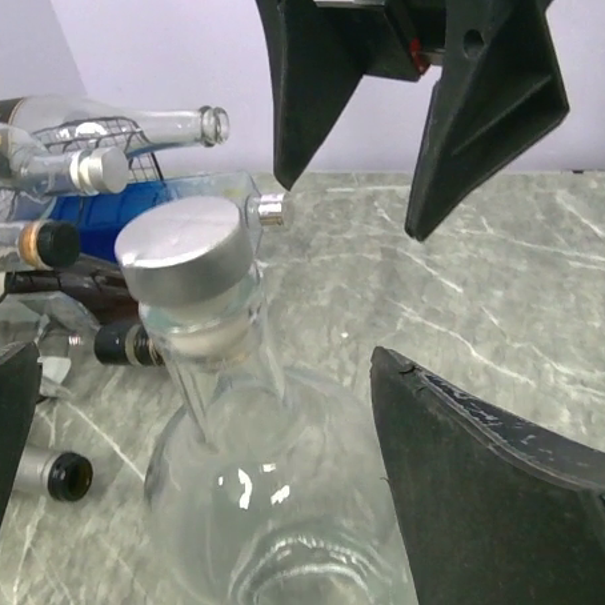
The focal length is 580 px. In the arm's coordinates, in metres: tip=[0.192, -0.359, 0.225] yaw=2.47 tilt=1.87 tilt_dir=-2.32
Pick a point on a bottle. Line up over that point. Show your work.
Bottle: at (251, 489)
Spot straight below the gripper: (202, 358)
Offset right in the image: about 0.000 m
Offset up in the image: about 0.000 m
Image right, in the arm's axes = (cos(yaw), sin(yaw)) = (cos(2.47), sin(2.47)) = (-0.783, 0.622)
Image up, in the arm's axes = (-sin(yaw), cos(yaw)) = (-0.622, -0.783)
Move = offset right * image right + offset up * image up = 0.000 * (-0.783, 0.622) + 0.000 * (-0.622, -0.783) = (0.000, 0.000) m
New position = tip + move = (0.192, -0.359) + (0.000, 0.000) = (0.192, -0.359) m
Length of the move = sqrt(0.000^2 + 0.000^2) = 0.000 m
Lined up before the move (within 0.02 m)? 0.000 < 0.02, so yes
